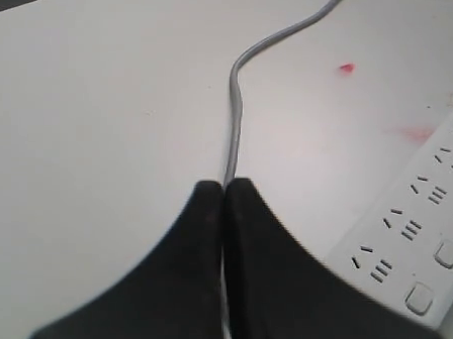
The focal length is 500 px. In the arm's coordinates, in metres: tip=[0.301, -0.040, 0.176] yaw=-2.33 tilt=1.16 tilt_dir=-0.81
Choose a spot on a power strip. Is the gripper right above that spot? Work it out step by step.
Power strip: at (450, 215)
Going straight down, the gripper lands: below the picture
Gap right in the picture ~ 0.174 m
Gap up in the picture ~ 0.126 m
Picture right, in the arm's axes = (cos(yaw), sin(yaw)) = (cos(-2.33), sin(-2.33)) = (-0.688, -0.725)
Picture up, in the arm's axes = (-sin(yaw), cos(yaw)) = (0.725, -0.688)
Move = gap right * picture right + gap up * picture up = 0.174 * (-0.688, -0.725) + 0.126 * (0.725, -0.688) = (-0.028, -0.213) m
Goal = tip + move = (0.301, -0.040) + (-0.028, -0.213) = (0.273, -0.253) m
Distance to move = sqrt((-0.028)**2 + (-0.213)**2) = 0.215 m
Lined up (within 0.02 m)? 0.215 >= 0.02, so no
